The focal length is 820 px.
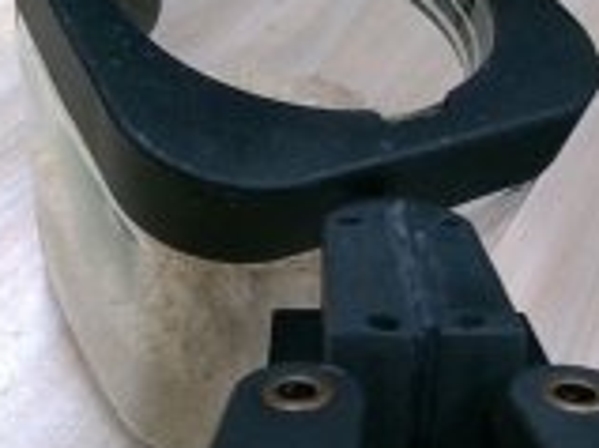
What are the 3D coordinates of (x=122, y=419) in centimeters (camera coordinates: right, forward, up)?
(-3.4, 15.6, -3.8)

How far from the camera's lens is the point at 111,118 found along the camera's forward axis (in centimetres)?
9.9

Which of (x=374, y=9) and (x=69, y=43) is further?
(x=374, y=9)

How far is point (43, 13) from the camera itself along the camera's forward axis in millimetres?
106

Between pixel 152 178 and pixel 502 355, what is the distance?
0.051m

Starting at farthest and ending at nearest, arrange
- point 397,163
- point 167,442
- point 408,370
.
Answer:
point 167,442, point 397,163, point 408,370

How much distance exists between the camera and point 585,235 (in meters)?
0.214

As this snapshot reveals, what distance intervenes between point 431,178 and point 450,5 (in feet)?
0.157

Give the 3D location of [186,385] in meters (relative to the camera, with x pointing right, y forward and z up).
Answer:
(-0.018, 0.130, -0.026)

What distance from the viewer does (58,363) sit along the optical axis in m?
0.165

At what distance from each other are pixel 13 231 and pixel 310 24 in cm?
11.3

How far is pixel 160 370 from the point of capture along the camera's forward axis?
129 millimetres

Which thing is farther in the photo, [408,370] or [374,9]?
[374,9]

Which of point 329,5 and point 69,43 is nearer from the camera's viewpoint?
point 69,43

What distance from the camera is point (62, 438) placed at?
155mm

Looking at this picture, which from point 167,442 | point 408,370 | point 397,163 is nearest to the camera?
point 408,370

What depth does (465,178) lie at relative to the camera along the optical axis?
0.105 meters

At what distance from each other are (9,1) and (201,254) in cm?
16.3

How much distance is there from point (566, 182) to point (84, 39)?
161mm

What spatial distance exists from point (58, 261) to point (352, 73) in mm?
117

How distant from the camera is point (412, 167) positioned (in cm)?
9.7

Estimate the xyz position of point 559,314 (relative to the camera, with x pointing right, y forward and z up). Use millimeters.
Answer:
(63, 195, -22)

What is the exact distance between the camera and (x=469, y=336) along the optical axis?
0.061m
